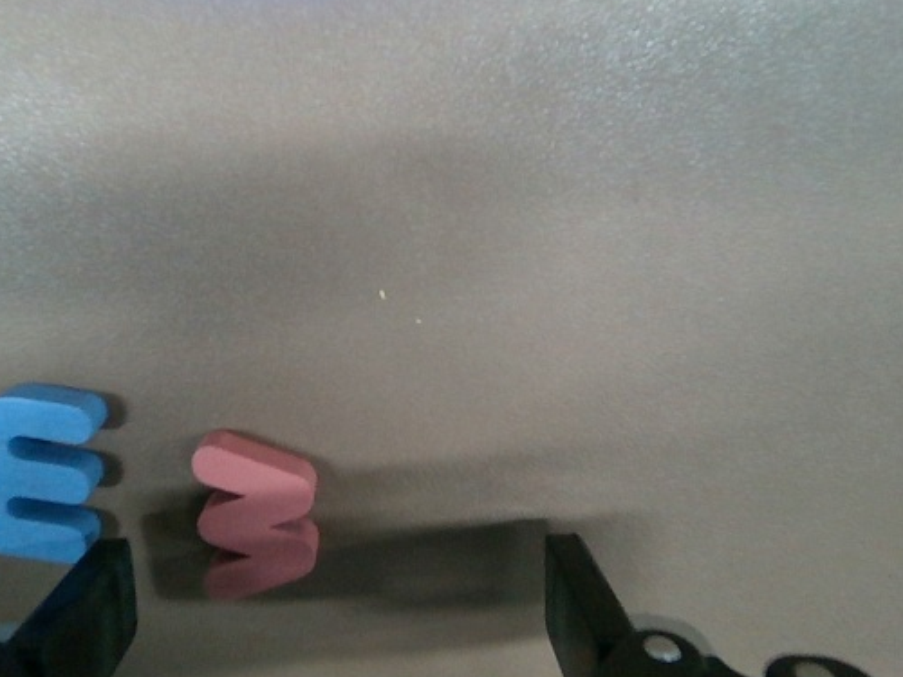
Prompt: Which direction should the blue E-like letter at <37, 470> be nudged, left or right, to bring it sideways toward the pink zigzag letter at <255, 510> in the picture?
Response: right

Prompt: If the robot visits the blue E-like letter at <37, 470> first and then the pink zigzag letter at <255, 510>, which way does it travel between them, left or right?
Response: right

